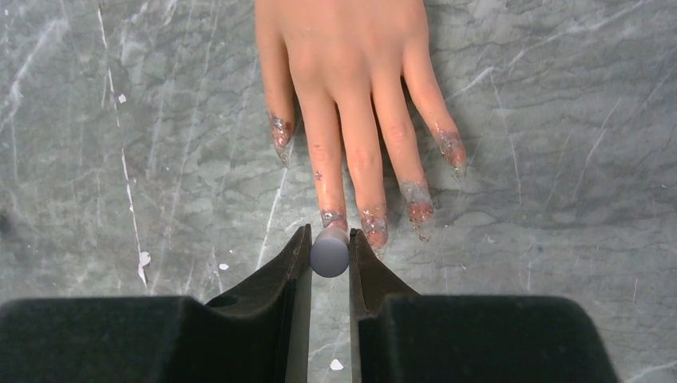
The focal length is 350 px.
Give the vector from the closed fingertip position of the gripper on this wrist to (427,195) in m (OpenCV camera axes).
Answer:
(0.047, -0.016, 0.025)

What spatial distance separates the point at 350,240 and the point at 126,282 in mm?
264

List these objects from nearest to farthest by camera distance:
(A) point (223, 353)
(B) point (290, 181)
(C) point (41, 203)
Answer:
(A) point (223, 353) < (B) point (290, 181) < (C) point (41, 203)

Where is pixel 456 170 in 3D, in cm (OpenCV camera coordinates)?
(5.3, -0.9, 16.5)

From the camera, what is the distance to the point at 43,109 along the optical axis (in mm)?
282

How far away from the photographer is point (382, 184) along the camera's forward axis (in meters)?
0.182

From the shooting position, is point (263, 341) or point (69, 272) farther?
point (69, 272)

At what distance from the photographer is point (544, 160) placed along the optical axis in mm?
167

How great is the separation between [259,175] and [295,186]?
1.04 inches

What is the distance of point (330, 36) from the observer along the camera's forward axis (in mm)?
153

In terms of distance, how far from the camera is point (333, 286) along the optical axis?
8.90 inches

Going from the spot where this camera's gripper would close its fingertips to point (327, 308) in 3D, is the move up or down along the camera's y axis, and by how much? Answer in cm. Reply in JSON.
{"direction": "down", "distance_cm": 6.1}

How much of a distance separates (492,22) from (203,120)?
18.1 cm

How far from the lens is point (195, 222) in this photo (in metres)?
0.254

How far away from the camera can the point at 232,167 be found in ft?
0.757

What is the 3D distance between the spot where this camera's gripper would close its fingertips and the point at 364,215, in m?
0.039

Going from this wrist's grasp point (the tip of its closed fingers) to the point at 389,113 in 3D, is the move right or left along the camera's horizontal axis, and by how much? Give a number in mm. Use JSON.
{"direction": "right", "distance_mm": 27}

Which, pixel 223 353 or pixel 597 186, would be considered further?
pixel 597 186

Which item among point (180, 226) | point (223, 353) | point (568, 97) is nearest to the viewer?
point (223, 353)

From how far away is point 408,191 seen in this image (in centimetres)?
17.4

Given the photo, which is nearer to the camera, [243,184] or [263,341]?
[263,341]

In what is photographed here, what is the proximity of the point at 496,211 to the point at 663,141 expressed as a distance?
0.075 metres

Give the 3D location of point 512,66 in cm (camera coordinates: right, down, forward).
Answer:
(8.0, -5.8, 16.3)

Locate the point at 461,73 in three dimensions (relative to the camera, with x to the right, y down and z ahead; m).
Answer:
(0.058, -0.058, 0.171)

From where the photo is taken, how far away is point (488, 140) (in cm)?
17.4

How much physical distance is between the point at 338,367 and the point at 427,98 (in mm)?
188

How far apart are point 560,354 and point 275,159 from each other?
20.1cm
